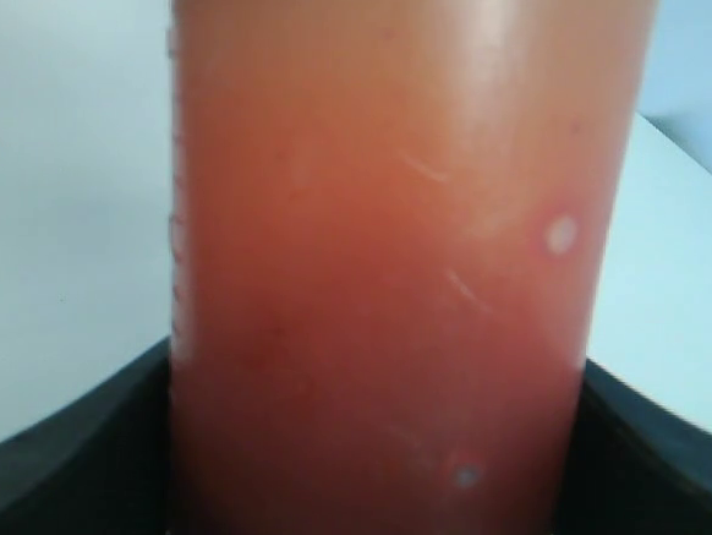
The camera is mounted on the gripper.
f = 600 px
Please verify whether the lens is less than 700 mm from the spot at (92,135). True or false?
true
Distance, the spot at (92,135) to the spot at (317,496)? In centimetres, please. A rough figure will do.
41
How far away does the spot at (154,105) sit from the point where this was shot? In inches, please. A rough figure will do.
17
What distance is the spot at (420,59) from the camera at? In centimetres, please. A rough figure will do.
7
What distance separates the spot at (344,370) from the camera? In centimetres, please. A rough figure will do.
8
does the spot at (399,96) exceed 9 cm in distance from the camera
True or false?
false
